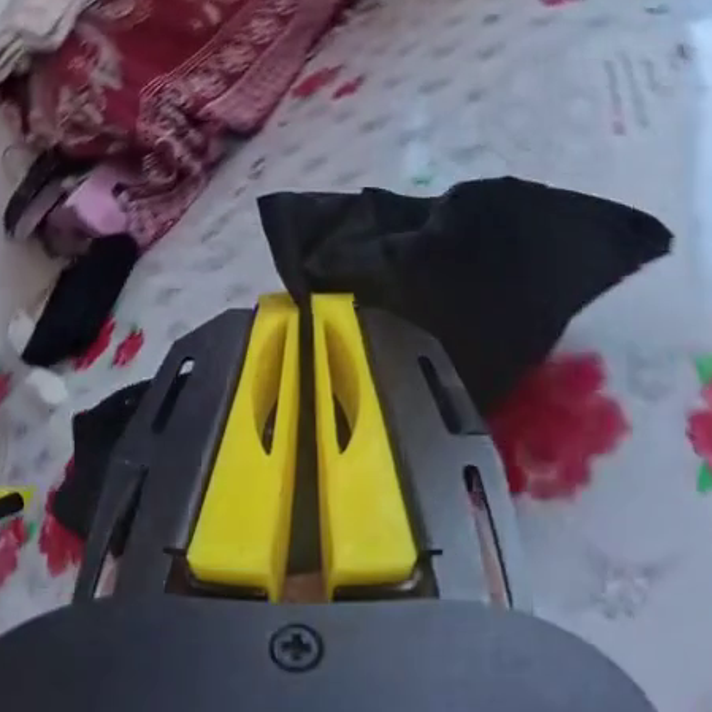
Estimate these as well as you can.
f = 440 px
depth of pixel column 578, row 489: 23.1 centimeters.
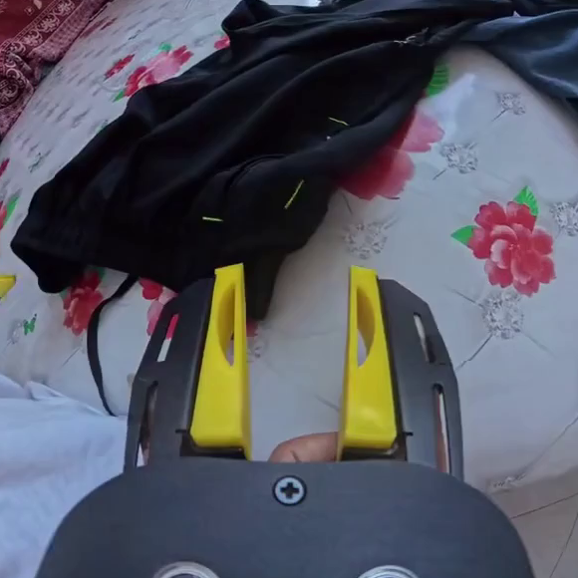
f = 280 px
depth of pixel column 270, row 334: 18.5 centimeters.
